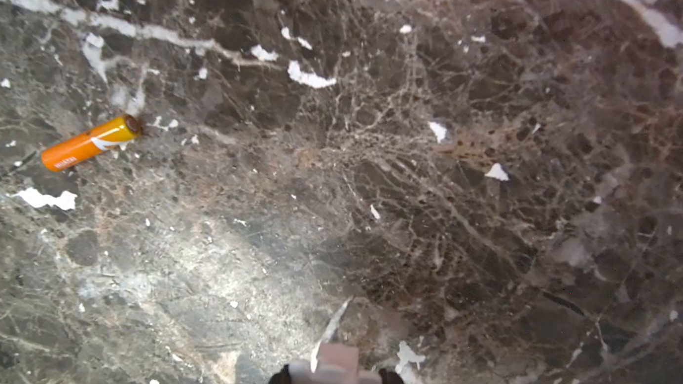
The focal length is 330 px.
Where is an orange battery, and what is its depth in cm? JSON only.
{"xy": [67, 153], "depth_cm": 14.5}
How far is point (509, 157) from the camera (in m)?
0.133
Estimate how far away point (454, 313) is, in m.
0.137
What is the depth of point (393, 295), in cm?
13.9
